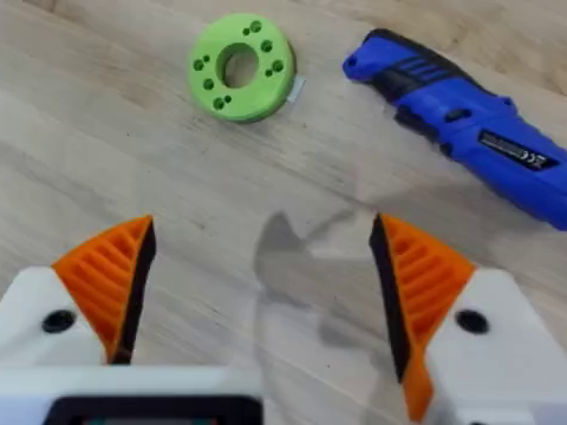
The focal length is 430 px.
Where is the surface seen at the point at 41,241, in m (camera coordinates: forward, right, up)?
(0.418, -0.242, -0.029)

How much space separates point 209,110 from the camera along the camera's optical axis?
0.38 meters

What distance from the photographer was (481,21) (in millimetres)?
337

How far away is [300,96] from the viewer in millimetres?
364

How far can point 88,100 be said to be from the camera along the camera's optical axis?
0.40 meters

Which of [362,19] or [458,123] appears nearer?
[458,123]

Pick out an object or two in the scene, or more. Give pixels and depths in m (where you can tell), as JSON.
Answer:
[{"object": "blue screwdriver", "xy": [480, 131], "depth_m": 0.302}, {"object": "green ring", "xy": [240, 80]}]

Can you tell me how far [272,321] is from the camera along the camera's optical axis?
37.5cm

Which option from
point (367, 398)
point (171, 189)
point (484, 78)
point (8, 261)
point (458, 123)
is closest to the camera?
point (458, 123)

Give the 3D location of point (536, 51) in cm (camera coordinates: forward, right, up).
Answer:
(33.0, 18.7, 12.0)

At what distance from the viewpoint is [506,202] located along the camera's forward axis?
33.7 centimetres

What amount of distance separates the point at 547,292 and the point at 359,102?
7.91 inches

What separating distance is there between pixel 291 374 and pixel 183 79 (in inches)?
10.90

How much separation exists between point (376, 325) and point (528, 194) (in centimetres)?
14.9

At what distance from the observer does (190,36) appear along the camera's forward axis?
38.1 cm

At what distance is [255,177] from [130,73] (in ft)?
0.51

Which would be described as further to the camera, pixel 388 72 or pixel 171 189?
pixel 171 189

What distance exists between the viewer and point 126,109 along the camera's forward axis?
1.296ft
